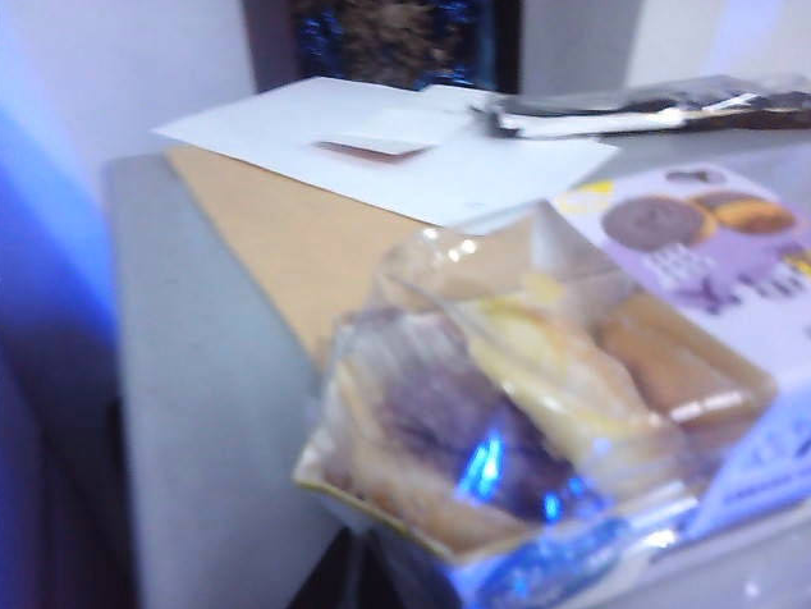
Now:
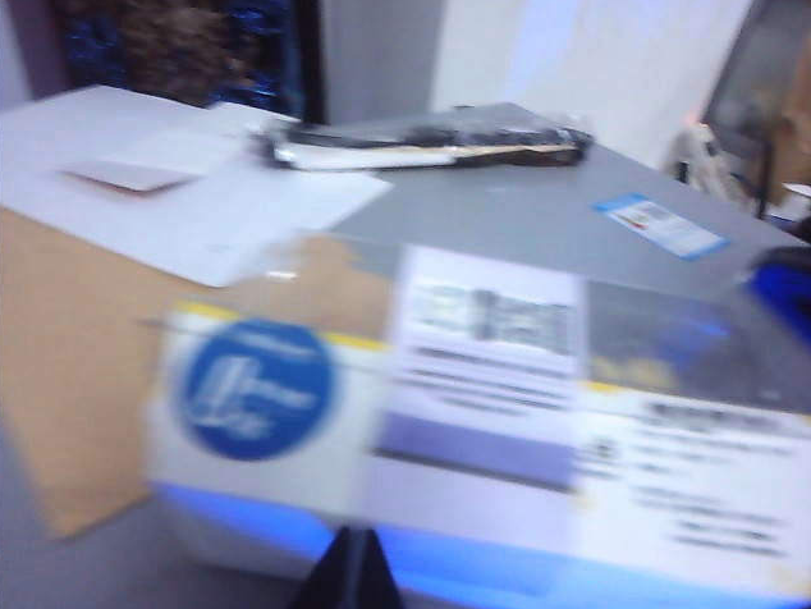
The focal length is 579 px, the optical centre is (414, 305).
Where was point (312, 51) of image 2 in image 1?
[508, 37]
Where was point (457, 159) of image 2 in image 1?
[687, 121]
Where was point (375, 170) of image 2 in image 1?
[599, 136]
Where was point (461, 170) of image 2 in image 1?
[687, 134]
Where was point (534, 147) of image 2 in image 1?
[771, 108]
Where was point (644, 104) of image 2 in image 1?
out of view
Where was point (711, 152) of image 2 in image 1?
out of view
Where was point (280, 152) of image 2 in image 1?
[507, 122]
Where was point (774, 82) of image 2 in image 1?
out of view
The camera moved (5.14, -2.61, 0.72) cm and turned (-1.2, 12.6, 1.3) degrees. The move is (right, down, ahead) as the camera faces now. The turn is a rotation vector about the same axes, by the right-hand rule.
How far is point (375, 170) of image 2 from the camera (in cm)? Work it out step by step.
In image 1: (599, 136)
Lens distortion: small
With the camera's turn undone = (599, 136) rotated by (1.2, -12.6, -1.3) degrees = (463, 128)
Disparity in x = 463 - 375 = 88 px
Pixels from centre = 463 - 414 = 49 px
Depth = (focal length * move right - pixels from centre * move ahead) / disparity = (579 * 5.14 - 49 * 0.72) / 88 = (2976.06 - 35.28) / 88 = 2940.78 / 88 = 33.4 cm
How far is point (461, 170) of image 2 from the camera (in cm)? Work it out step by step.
In image 1: (687, 134)
Lens distortion: small
With the camera's turn undone = (687, 134) rotated by (1.2, -12.6, -1.3) degrees = (541, 129)
Disparity in x = 541 - 461 = 80 px
Pixels from centre = 541 - 414 = 127 px
Depth = (focal length * move right - pixels from centre * move ahead) / disparity = (579 * 5.14 - 127 * 0.72) / 80 = (2976.06 - 91.44) / 80 = 2884.62 / 80 = 36.1 cm
